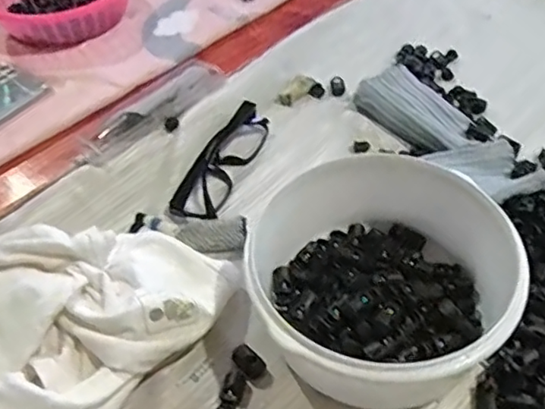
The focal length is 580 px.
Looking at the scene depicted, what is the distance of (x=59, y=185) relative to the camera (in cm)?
50.9

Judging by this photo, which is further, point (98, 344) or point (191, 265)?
point (191, 265)

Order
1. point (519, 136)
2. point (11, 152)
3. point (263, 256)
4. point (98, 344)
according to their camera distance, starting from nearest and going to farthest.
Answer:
point (98, 344) < point (263, 256) < point (519, 136) < point (11, 152)

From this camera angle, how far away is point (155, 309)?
363 mm

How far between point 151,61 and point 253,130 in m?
0.186

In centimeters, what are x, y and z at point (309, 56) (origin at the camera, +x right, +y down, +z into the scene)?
(3.9, -15.5, 61.1)

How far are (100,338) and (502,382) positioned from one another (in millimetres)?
241

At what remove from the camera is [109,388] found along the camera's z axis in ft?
1.123

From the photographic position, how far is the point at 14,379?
0.326 metres

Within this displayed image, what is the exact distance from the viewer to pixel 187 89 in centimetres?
56.7

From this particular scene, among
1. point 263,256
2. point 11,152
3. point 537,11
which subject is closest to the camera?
point 263,256

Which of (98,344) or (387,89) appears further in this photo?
(387,89)

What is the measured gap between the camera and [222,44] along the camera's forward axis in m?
0.657

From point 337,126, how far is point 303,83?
6.5cm

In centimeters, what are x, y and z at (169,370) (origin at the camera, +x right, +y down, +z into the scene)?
(-6.8, 11.0, 38.7)

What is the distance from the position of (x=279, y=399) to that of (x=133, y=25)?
520mm

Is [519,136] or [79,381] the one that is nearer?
[79,381]

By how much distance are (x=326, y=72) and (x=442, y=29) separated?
0.146m

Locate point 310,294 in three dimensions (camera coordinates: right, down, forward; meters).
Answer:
(0.026, 0.061, 0.397)

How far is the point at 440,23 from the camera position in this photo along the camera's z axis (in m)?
0.640

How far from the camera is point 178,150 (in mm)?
512

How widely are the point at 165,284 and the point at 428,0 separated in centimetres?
47.7

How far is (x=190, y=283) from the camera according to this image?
1.304 ft
